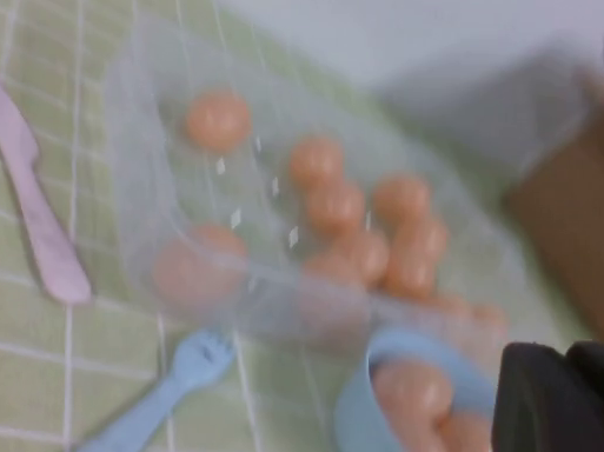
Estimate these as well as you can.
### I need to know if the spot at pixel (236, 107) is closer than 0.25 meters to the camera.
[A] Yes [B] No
B

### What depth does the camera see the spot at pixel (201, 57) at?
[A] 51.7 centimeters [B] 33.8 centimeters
A

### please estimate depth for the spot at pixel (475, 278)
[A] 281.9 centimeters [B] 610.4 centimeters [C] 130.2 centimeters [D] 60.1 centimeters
D

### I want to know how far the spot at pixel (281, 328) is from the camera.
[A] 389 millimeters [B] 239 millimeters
A

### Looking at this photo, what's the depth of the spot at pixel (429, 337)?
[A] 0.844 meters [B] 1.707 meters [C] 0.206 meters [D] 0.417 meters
D

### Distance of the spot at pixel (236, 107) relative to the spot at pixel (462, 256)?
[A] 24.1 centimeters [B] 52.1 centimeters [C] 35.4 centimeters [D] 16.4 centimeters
A

